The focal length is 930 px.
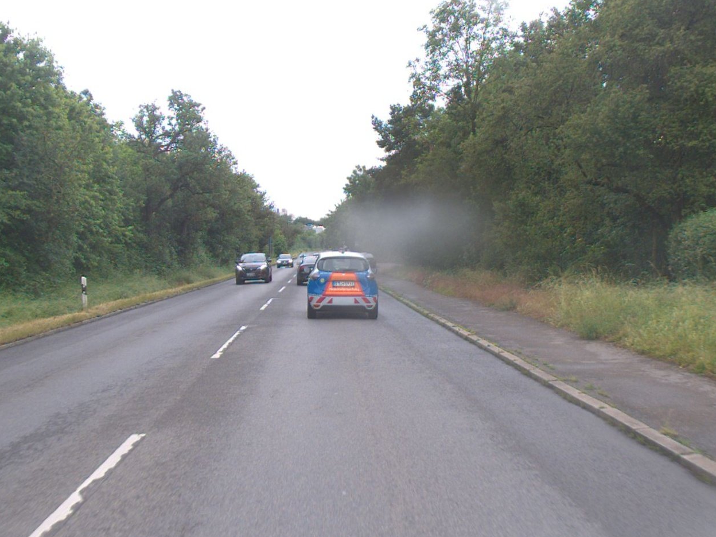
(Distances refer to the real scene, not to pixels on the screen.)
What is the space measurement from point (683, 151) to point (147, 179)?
33.1 m

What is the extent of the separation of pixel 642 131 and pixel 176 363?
43.3 ft

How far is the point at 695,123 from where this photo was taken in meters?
21.4

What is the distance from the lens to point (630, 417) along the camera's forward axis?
8476 millimetres

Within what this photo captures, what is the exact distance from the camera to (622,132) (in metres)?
21.7

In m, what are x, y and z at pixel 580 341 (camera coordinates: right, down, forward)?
(3.63, 1.14, 15.20)

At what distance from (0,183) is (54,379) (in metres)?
18.0

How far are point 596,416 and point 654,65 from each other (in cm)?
1544

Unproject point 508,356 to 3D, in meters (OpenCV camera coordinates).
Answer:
(2.21, 1.24, 13.68)

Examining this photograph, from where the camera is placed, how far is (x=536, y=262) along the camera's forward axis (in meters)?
26.6

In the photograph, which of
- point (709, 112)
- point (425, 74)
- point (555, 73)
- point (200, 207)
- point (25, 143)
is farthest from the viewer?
point (200, 207)

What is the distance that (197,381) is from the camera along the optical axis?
1112cm

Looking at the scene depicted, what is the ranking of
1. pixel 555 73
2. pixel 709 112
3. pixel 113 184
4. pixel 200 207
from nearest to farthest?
pixel 709 112, pixel 555 73, pixel 113 184, pixel 200 207

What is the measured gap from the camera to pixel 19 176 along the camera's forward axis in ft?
99.9

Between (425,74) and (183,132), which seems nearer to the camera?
(425,74)

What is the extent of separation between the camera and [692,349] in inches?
481

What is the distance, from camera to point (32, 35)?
108ft

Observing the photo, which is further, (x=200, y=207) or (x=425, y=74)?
(x=200, y=207)

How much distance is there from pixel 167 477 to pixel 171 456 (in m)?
0.55

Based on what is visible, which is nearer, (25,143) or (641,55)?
(641,55)

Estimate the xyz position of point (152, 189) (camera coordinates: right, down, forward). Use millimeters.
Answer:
(-11203, -4122, 50386)

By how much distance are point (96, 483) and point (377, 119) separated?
57235 millimetres

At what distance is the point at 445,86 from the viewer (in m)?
49.2
